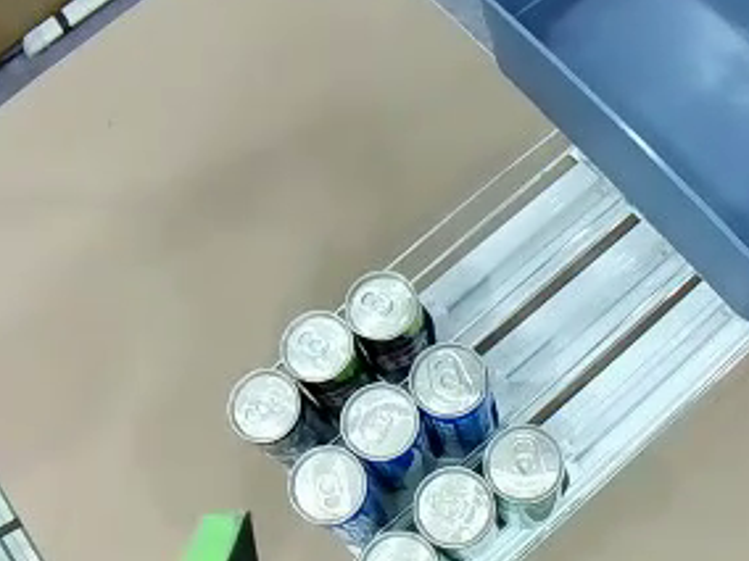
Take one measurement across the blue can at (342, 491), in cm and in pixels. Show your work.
Real size ≈ 4.7 cm
Edges: (313, 522), (363, 471)
Size in pixels = √((363 − 313)² + (522 − 471)²) = 71 px
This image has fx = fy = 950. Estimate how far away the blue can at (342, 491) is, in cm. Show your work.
Depth = focal length × real size / size in pixels = 950 × 4.7 / 71 = 62.9 cm
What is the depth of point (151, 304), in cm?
80.3
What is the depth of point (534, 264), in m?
0.79
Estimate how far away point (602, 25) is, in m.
0.60
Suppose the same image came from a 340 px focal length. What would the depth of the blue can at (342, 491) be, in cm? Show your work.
Depth = focal length × real size / size in pixels = 340 × 4.7 / 71 = 22.5 cm
